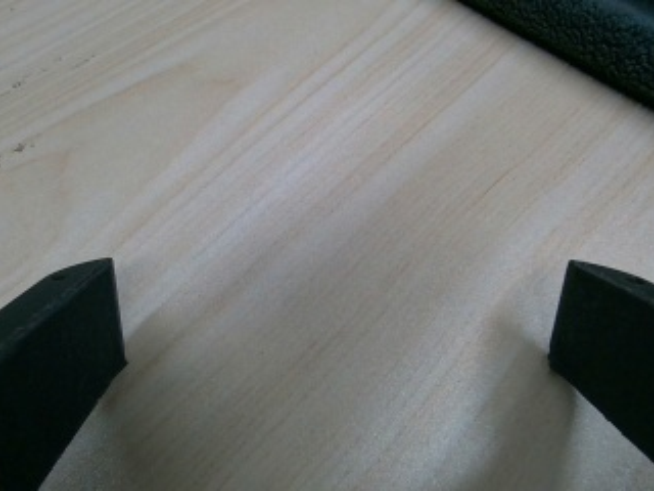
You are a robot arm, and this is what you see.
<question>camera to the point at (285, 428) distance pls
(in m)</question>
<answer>Approximately 0.092 m</answer>
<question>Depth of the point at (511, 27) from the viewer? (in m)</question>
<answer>Approximately 0.151 m</answer>
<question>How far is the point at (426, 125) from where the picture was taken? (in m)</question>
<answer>Approximately 0.131 m</answer>
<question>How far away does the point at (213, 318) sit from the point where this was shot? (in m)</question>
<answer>Approximately 0.101 m</answer>
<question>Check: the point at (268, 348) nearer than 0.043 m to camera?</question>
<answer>No</answer>
